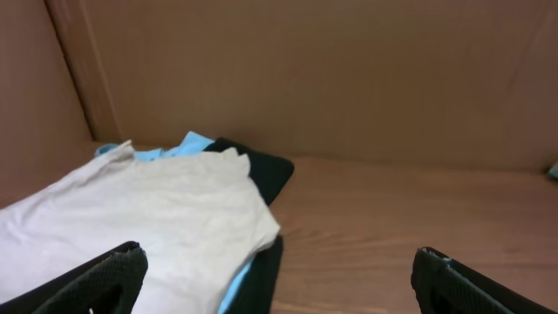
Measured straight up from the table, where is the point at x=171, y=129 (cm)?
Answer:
4.1 centimeters
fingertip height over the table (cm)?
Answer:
19.4 centimeters
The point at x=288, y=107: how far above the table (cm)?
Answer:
11.0 centimeters
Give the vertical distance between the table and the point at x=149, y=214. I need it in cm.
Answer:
4.3 centimeters
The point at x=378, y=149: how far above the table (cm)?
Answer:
3.0 centimeters
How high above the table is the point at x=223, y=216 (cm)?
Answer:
4.1 centimeters
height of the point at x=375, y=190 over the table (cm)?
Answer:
0.0 centimeters
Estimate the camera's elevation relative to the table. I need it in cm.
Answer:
26.5 centimeters
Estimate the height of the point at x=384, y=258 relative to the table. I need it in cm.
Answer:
0.0 centimeters
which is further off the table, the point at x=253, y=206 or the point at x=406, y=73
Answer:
the point at x=406, y=73
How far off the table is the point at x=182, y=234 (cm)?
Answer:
4.3 centimeters
